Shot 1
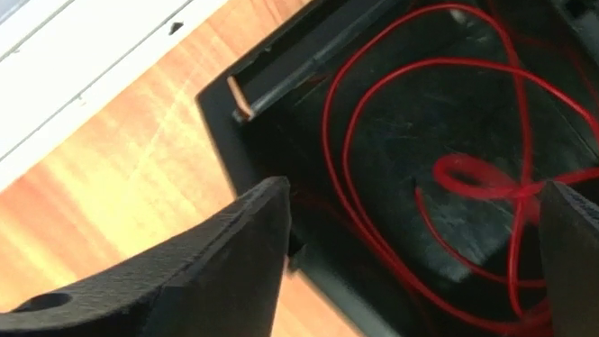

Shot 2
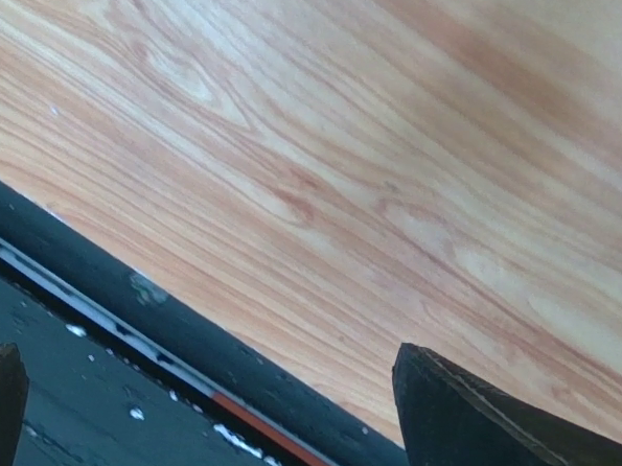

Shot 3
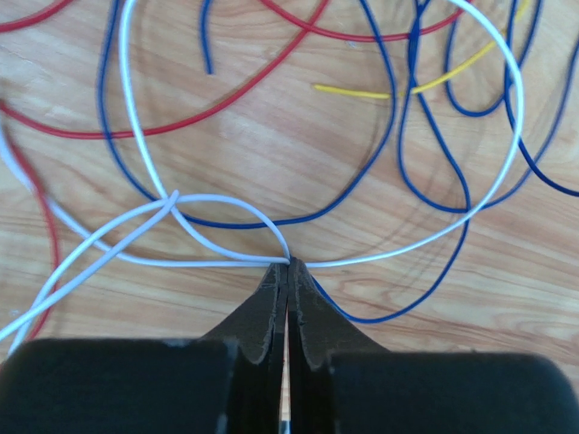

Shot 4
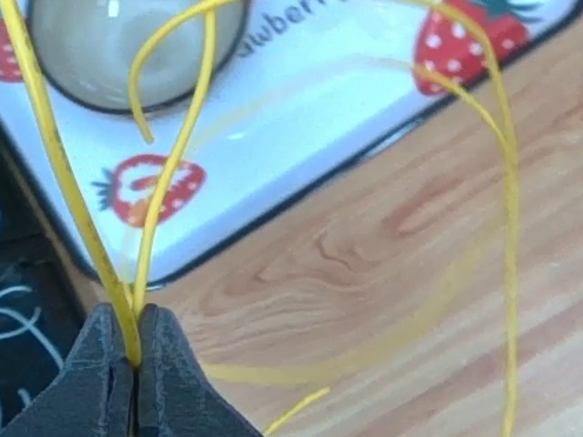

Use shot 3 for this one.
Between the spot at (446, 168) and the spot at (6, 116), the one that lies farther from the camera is the spot at (446, 168).
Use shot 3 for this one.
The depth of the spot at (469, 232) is 18 centimetres.
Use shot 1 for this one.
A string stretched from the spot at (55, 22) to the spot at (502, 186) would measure 21 centimetres.
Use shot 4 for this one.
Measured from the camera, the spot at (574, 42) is 56 centimetres away.
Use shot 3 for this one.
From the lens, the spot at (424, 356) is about 3 centimetres away.
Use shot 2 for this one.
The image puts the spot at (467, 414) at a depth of 11 centimetres.
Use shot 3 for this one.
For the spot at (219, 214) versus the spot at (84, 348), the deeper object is the spot at (219, 214).
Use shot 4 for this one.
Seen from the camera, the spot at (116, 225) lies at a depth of 54 centimetres.
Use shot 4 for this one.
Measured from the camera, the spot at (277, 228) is 54 centimetres away.
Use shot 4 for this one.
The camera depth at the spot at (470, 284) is 53 centimetres.
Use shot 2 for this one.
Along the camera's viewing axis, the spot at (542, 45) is 19 centimetres out.
